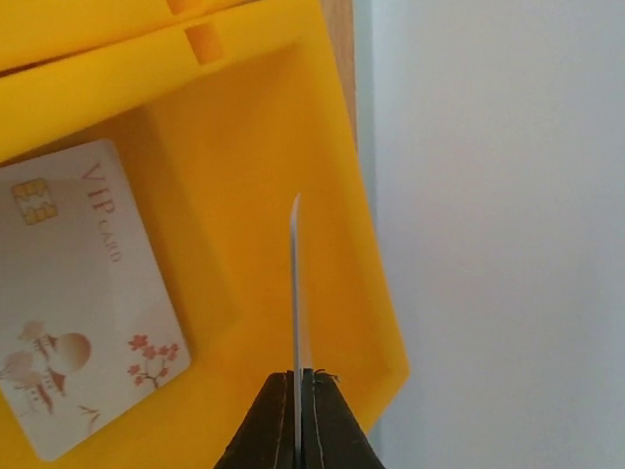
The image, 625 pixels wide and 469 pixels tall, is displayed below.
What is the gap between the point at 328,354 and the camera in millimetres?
143

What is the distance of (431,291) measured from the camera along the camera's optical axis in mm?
266

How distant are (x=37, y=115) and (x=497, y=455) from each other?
0.278m

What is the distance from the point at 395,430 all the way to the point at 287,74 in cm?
26.7

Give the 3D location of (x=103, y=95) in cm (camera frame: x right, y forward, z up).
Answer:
(-3.3, 7.1, 2.2)

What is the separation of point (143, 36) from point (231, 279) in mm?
108

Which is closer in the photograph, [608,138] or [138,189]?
[138,189]

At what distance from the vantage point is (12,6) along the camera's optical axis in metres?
0.061

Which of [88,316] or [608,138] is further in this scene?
[608,138]

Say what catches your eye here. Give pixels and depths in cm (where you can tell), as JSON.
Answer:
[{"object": "white VIP card", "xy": [55, 297], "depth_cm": 12.8}, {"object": "thin credit card", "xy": [296, 291]}, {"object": "yellow bin", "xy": [229, 112], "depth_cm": 12.4}]

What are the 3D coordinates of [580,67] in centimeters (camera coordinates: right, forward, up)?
(11.3, 19.5, 7.0)

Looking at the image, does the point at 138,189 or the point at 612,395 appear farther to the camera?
the point at 612,395

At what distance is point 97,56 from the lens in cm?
6.8

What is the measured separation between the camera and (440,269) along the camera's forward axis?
25.9cm

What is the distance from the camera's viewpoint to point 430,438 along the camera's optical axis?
11.26 inches

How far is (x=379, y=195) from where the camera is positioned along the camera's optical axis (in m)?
0.277

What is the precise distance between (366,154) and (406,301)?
0.091m

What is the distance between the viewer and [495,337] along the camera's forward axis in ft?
0.802
